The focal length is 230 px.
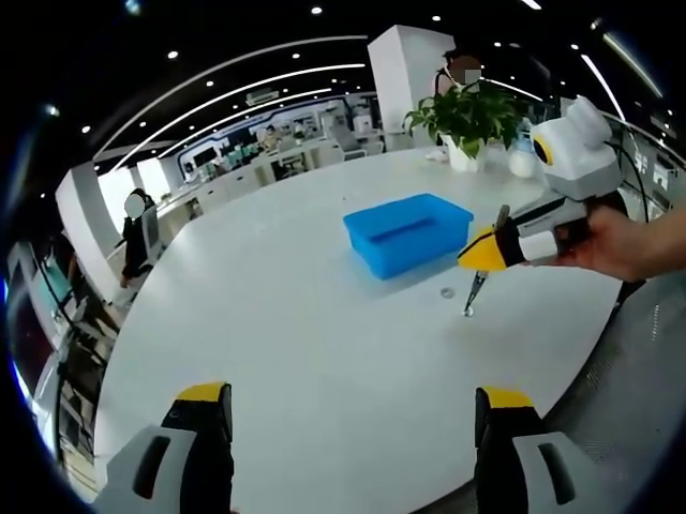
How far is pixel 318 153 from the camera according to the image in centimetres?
257.2

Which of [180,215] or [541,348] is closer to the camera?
[541,348]

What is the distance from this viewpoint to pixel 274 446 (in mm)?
153

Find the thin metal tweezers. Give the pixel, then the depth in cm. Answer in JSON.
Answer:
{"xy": [475, 287], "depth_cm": 21.1}

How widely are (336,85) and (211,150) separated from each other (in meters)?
3.21

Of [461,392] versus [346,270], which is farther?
[346,270]

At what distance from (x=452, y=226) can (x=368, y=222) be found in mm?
138

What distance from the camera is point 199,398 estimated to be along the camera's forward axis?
0.235 ft

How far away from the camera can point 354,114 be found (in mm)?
4381

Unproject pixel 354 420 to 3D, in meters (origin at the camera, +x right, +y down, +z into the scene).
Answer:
(-0.001, 0.124, 0.168)

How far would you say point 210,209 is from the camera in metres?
2.16

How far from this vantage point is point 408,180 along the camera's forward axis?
0.62m

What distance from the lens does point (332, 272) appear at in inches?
13.12

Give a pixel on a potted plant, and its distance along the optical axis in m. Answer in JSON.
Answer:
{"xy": [472, 112], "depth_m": 0.443}

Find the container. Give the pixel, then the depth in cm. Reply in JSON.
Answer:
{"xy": [406, 230], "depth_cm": 37.9}

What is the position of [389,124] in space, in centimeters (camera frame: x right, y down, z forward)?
(53.6, -238.3, 289.5)

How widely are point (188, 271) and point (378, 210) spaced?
1.558ft

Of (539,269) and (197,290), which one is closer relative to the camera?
(539,269)

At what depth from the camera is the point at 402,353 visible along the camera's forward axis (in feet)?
0.69

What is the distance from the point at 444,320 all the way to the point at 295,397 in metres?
0.17
